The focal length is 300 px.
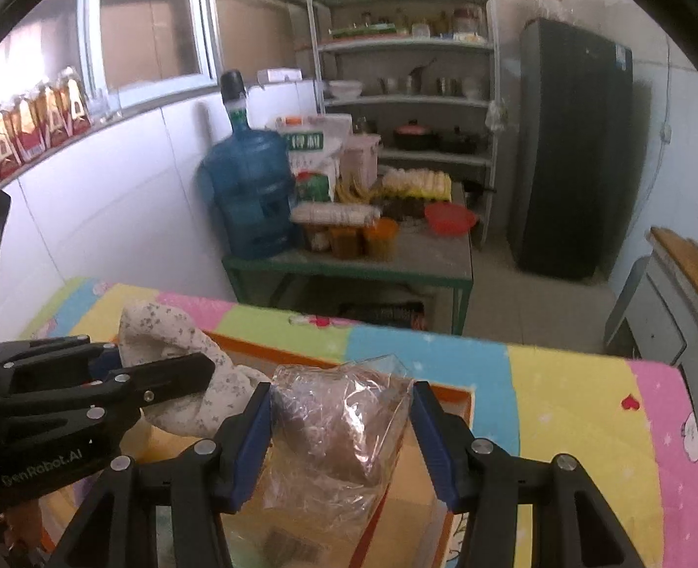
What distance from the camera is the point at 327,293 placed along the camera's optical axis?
61.21 inches

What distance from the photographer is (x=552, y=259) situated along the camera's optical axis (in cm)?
149.2

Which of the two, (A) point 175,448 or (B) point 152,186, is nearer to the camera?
(A) point 175,448

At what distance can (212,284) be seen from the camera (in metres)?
0.948

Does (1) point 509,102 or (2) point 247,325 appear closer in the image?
(2) point 247,325

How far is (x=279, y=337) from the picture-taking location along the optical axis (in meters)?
0.250

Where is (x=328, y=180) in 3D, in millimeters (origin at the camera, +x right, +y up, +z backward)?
(-78, 409, -1146)

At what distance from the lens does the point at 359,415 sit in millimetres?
95

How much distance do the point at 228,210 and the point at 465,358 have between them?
871 millimetres

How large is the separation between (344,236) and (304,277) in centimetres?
82.9

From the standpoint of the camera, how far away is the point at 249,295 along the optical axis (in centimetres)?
115.2

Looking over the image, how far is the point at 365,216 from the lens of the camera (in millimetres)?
809

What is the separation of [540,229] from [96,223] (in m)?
1.885

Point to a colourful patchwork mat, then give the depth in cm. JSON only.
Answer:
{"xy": [569, 407], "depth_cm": 16.2}

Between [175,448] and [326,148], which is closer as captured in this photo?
[175,448]

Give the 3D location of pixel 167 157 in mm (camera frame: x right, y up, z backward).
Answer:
(-503, 366, -681)

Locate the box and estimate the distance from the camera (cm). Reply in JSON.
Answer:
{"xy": [466, 402], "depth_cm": 15.4}

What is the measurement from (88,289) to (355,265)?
2.195 feet

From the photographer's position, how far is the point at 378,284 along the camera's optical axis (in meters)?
1.570
